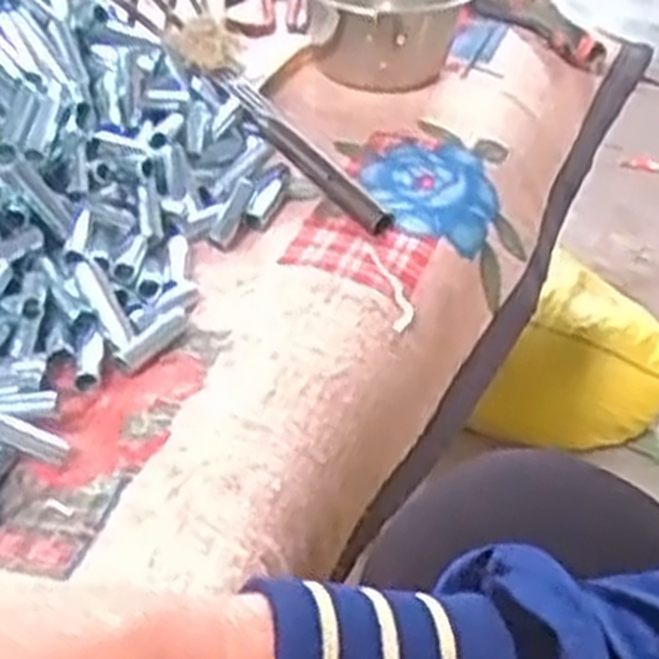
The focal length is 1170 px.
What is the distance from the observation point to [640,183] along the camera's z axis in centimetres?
194.0

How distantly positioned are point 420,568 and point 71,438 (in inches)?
6.22

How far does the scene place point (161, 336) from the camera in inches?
20.77

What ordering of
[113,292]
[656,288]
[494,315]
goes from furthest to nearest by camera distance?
[656,288] > [494,315] > [113,292]

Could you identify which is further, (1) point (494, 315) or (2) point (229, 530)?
(1) point (494, 315)

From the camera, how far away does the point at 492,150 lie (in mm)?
755

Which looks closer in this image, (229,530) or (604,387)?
(229,530)

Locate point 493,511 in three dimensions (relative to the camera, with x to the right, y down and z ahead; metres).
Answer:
(0.060, 0.066, 0.420)

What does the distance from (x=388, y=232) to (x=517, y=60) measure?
29.0cm

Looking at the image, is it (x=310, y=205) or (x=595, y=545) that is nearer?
(x=595, y=545)

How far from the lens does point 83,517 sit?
0.44 m

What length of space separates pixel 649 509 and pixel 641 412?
0.89 meters

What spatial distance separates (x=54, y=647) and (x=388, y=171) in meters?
0.48

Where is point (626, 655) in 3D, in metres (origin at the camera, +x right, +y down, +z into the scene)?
(0.076, 0.084, 0.292)

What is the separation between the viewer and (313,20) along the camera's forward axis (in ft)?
2.63

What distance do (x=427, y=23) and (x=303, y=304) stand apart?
29.8 cm

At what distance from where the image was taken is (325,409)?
509mm

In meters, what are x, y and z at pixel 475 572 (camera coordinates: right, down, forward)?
(0.039, 0.065, 0.309)

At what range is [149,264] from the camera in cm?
58.0

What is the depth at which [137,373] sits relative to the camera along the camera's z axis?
1.683 feet

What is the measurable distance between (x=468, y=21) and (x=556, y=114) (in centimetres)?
12.6

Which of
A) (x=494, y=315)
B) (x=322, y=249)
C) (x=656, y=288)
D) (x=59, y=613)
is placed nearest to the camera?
(x=59, y=613)

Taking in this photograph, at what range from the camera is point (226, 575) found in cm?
42.2
